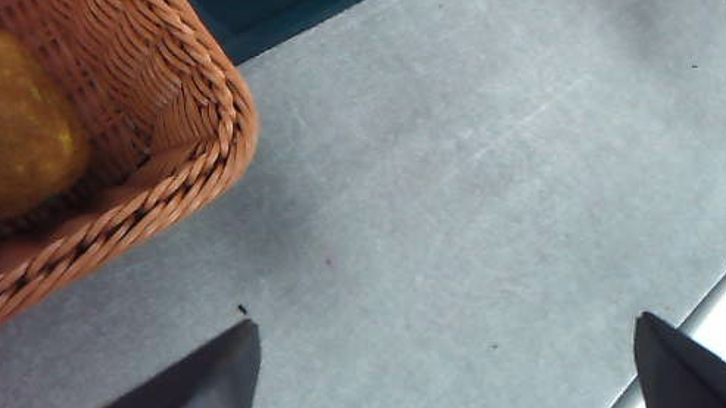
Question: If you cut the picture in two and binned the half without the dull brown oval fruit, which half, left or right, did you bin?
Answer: right

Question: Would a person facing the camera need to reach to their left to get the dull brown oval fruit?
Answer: no

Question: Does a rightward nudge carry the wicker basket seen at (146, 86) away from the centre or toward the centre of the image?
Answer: toward the centre

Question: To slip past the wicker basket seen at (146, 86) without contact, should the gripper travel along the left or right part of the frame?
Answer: right

